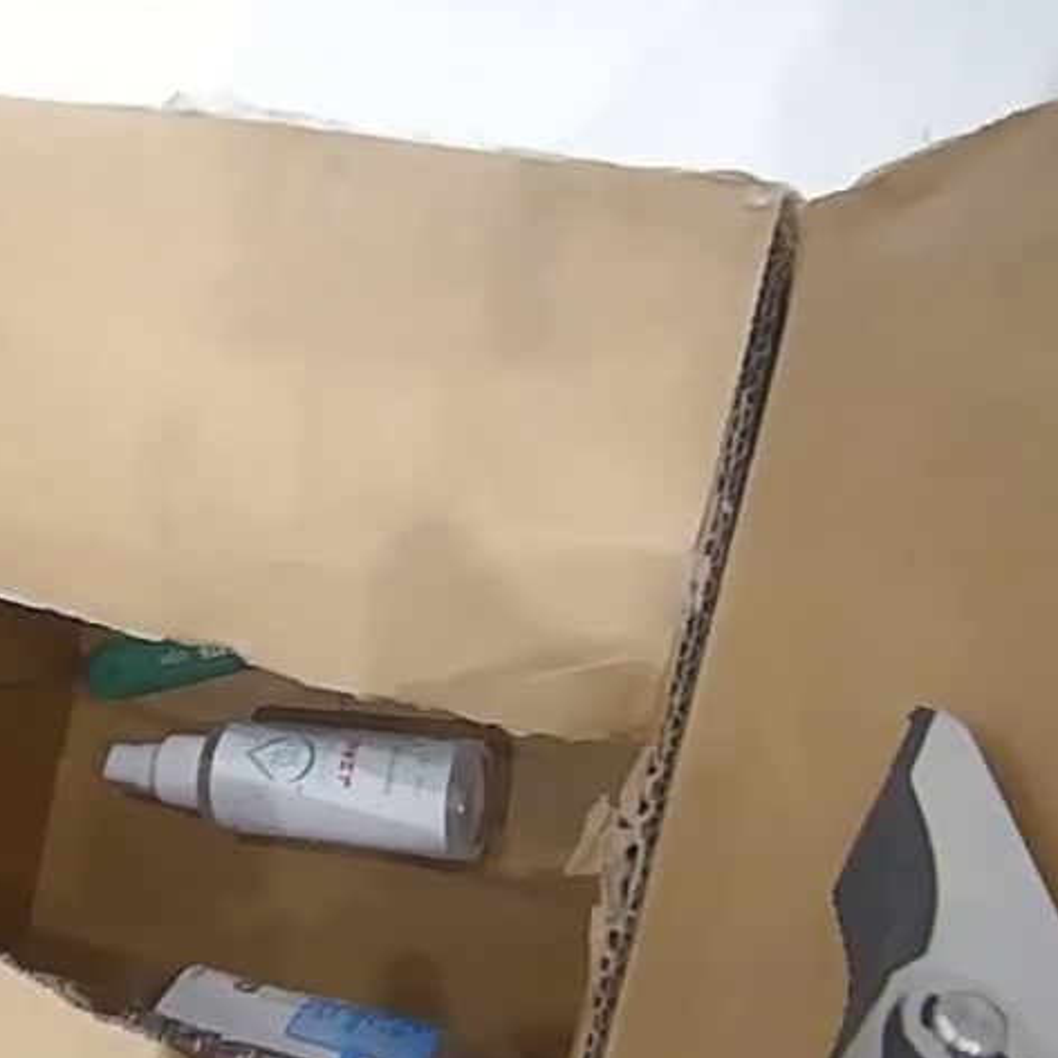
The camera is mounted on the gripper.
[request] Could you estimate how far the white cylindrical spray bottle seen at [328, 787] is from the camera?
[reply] About 34.9 cm.
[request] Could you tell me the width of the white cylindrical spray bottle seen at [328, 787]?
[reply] About 4.0 cm.
